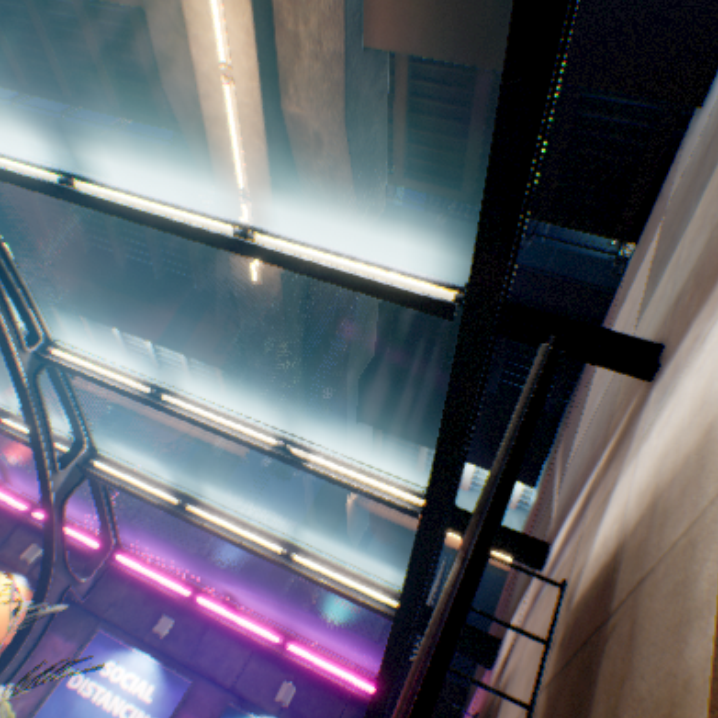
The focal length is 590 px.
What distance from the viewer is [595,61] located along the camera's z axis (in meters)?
10.0

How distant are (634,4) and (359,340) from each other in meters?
9.76

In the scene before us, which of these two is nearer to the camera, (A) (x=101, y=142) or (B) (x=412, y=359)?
(B) (x=412, y=359)

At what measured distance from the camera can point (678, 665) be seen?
2.04 meters

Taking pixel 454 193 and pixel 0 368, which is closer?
pixel 454 193

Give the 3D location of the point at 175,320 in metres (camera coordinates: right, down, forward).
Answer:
(-6.35, -1.26, 20.27)

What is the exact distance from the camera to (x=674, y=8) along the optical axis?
9.18 metres

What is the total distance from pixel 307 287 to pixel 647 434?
41.1 feet

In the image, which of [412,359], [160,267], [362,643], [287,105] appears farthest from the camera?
[160,267]

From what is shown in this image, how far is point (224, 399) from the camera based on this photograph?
24383 mm

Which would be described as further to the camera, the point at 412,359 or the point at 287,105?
the point at 412,359

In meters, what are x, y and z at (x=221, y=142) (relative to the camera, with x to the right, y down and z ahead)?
(-2.88, -4.44, 12.53)

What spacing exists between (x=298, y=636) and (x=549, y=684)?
10346 mm

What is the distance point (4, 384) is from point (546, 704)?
58309mm

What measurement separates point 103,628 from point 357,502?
11577 millimetres

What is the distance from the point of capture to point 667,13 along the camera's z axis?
364 inches

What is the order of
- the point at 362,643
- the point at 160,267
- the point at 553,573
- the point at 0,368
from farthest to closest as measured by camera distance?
1. the point at 0,368
2. the point at 160,267
3. the point at 362,643
4. the point at 553,573

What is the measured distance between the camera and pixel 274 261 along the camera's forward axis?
5.83 m

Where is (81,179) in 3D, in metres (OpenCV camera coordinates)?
(-3.11, -1.98, 6.67)

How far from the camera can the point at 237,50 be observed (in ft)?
36.2

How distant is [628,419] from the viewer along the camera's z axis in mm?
5122

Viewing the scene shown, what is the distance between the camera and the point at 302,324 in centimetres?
1636

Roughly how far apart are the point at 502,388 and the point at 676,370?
1390 cm
